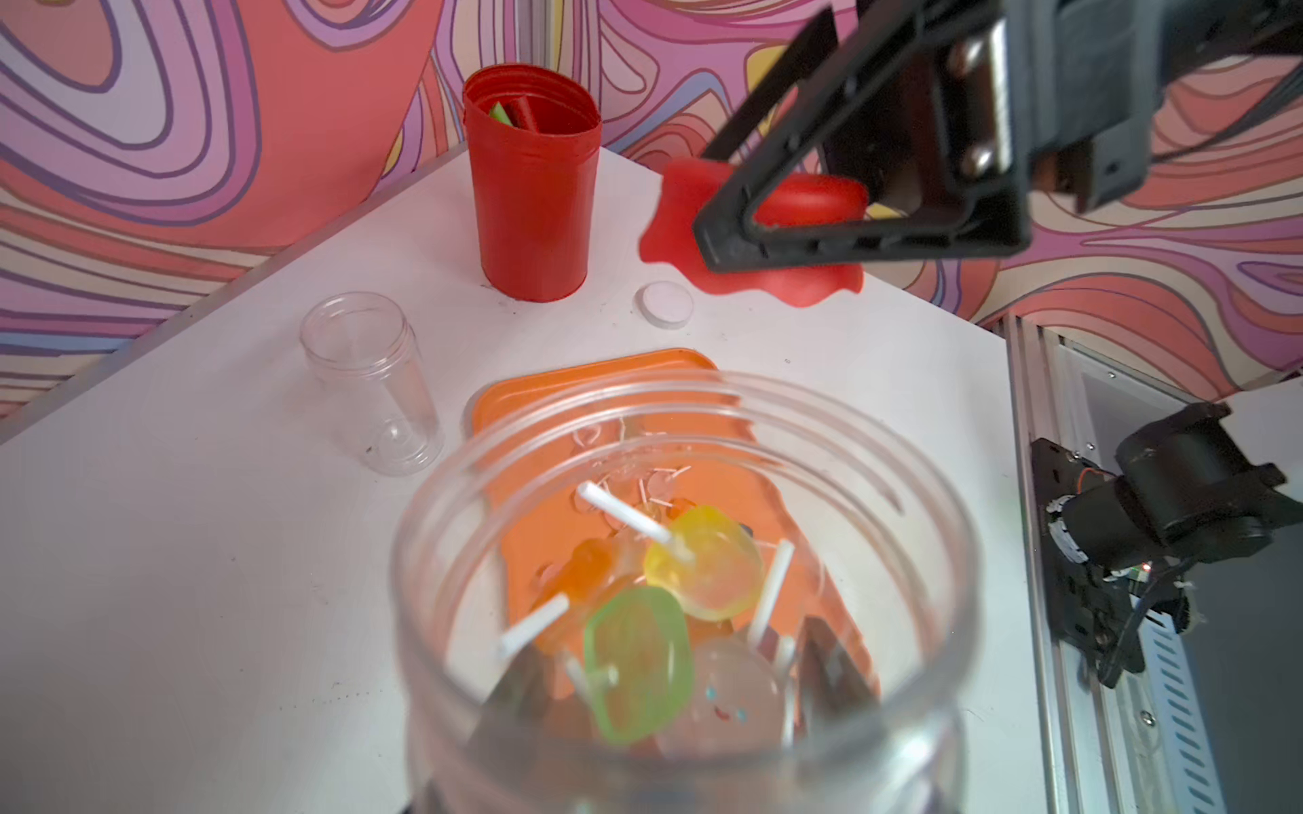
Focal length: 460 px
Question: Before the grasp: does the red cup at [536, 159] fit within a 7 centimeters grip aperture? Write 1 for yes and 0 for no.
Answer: 0

